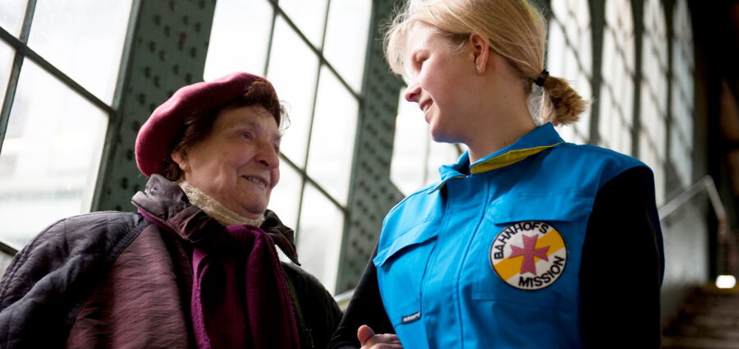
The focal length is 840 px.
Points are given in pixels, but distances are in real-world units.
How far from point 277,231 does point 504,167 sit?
2.51 ft

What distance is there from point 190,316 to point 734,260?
14.8 metres

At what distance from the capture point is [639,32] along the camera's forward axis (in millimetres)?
9852

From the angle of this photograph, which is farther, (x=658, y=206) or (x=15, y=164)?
(x=658, y=206)

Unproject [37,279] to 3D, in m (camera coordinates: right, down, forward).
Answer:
(-0.66, 0.21, 1.67)

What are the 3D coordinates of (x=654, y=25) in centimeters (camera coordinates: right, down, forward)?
(374, -196, 1095)

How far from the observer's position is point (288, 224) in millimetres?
3391

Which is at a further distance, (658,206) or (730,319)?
(658,206)

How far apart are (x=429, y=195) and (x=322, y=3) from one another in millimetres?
2365

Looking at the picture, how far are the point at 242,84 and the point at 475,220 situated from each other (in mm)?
965

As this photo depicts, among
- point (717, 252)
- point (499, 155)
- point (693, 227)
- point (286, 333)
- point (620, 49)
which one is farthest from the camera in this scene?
point (717, 252)

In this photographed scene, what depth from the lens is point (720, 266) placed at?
13.8 m

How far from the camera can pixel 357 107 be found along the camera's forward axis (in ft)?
13.5

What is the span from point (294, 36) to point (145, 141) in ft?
5.01

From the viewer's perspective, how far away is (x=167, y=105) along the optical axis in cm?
214

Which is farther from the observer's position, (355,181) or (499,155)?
(355,181)

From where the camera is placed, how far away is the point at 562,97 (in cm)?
162

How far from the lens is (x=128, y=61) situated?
8.09ft

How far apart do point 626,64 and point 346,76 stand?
6202 millimetres

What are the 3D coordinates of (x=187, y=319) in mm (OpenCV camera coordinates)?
(-375, 298, 1721)

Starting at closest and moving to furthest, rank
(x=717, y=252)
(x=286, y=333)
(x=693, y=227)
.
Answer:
1. (x=286, y=333)
2. (x=693, y=227)
3. (x=717, y=252)

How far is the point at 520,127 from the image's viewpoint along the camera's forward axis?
1.57 metres

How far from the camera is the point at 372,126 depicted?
4.14 m
